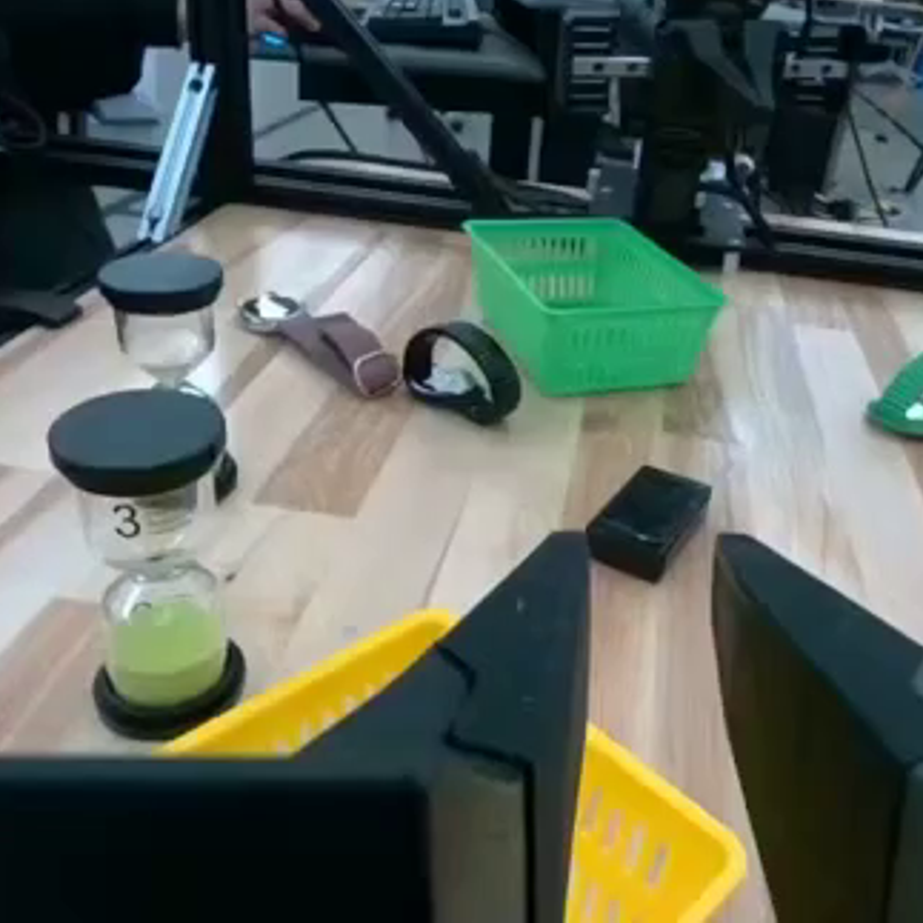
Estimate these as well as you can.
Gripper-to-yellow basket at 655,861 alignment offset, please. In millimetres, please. 11 millimeters right, 121 millimeters down
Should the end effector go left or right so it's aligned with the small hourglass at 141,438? left
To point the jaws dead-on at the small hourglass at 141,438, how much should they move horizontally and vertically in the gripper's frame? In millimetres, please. 125 millimeters left, 40 millimeters down
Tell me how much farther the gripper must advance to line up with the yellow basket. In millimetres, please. 72 millimeters
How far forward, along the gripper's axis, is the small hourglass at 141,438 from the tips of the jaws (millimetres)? 137 millimeters
